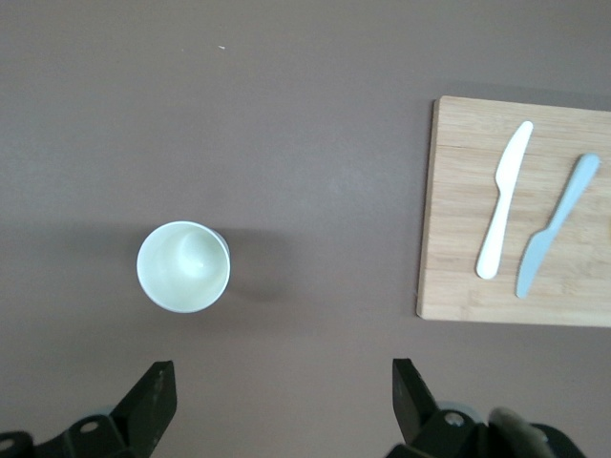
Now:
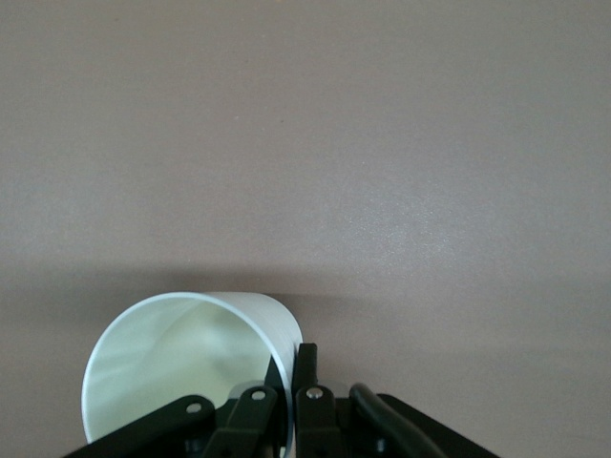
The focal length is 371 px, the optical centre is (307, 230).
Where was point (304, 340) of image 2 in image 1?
[235, 251]
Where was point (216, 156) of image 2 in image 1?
[186, 150]
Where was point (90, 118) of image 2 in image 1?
[113, 126]
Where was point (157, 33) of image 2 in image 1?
[150, 75]
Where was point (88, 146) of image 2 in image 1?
[113, 142]
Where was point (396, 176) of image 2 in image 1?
[287, 164]
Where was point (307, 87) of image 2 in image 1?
[239, 111]
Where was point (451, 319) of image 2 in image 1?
[313, 242]
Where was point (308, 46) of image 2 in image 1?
[240, 86]
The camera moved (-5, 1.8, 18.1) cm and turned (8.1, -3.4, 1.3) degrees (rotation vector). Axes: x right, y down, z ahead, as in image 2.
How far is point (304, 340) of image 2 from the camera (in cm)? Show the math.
Match in image 1: (235, 251)
Lens distortion: small
Corrected for the turn = (235, 251) rotated by (-8.1, 3.4, -1.3) degrees = (258, 305)
Parallax in x = 258 − 304 = -46 px
Pixels from centre = 258 − 307 = -49 px
Depth = (focal length × move right − pixels from centre × move ahead) / parallax = (371 × (-5) − (-49) × 18.1) / (-46) = (-1855 − (-886.9)) / (-46) = -968.1 / (-46) = 21.0 cm
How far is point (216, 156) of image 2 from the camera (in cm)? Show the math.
Match in image 1: (186, 150)
Lens distortion: small
Corrected for the turn = (186, 150) rotated by (-8.1, 3.4, -1.3) degrees = (211, 207)
Parallax in y = 207 − 156 = 51 px
Pixels from centre = 207 − 230 = -23 px
Depth = (focal length × move down − pixels from centre × move ahead) / parallax = (371 × 1.8 − (-23) × 18.1) / 51 = (667.8 − (-416.3)) / 51 = 1084.1 / 51 = 21.3 cm
